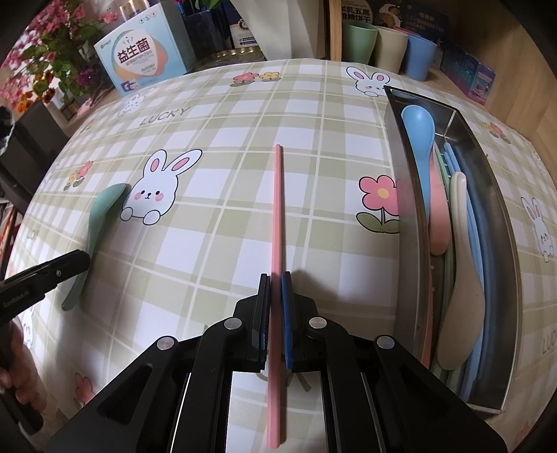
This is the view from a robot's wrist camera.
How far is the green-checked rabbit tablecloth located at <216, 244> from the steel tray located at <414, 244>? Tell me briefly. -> Around 125 mm.
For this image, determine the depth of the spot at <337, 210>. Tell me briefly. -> Looks like 148 mm.
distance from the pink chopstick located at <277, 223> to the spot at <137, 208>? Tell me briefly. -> Estimated: 136 mm.
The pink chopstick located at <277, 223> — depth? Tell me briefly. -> It's 147 mm away.
